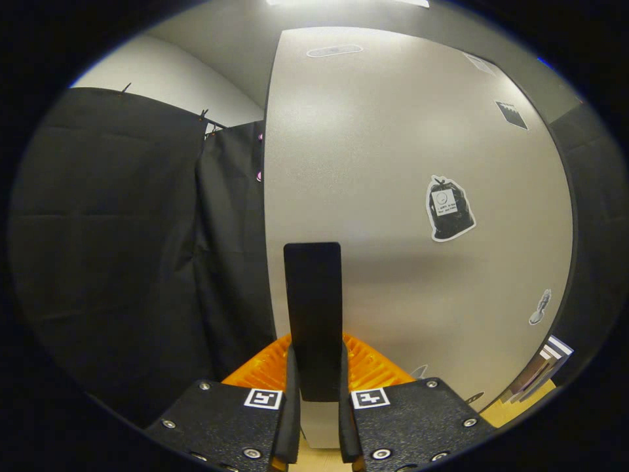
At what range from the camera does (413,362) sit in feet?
0.472

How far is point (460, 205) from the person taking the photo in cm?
13.5

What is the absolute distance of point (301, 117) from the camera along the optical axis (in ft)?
0.492

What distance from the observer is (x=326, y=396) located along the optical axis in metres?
0.118

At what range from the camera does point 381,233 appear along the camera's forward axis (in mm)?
145

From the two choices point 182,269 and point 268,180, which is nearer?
point 268,180

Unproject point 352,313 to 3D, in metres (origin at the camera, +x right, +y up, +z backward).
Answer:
(0.028, -0.066, -0.149)

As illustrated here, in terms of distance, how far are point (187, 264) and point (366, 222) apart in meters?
1.017

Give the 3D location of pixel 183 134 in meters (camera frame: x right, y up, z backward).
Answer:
(-0.758, 0.680, -0.930)

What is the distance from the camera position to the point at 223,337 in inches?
35.42

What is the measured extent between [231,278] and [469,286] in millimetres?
942

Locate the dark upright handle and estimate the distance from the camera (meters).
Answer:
(313, 314), 0.120 meters

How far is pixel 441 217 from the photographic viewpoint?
138 mm

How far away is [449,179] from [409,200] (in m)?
0.041

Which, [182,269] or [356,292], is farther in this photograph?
[182,269]

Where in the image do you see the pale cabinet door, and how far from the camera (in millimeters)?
(409,197), 141 millimeters

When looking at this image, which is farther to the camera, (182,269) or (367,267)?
(182,269)

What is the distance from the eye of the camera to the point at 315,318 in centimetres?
12.0

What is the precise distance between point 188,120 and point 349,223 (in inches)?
54.49
